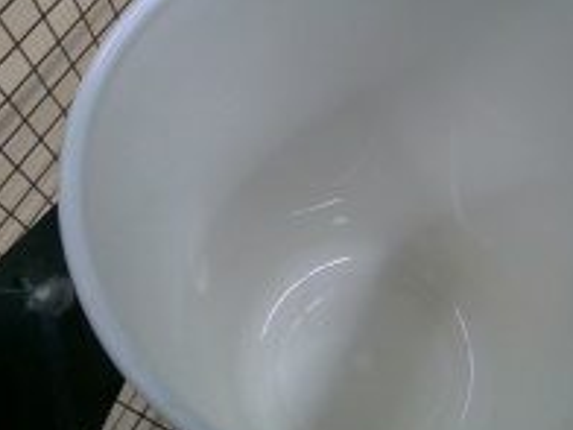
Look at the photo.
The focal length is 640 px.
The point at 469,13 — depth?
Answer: Somewhere near 0.076 metres.
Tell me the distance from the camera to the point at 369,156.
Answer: The depth is 0.103 metres.
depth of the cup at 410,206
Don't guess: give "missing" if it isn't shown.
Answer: Depth: 0.112 metres.
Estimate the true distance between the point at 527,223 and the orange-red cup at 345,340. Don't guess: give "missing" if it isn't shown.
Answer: missing
